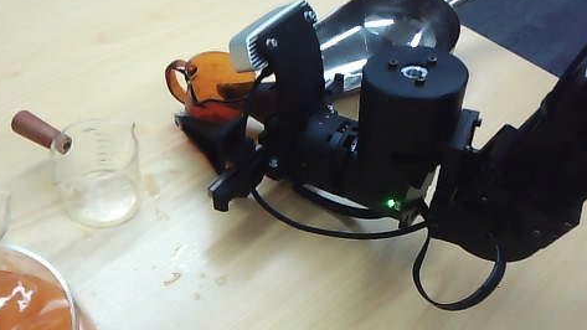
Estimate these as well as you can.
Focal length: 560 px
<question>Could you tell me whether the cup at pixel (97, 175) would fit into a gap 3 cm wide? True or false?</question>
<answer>false</answer>
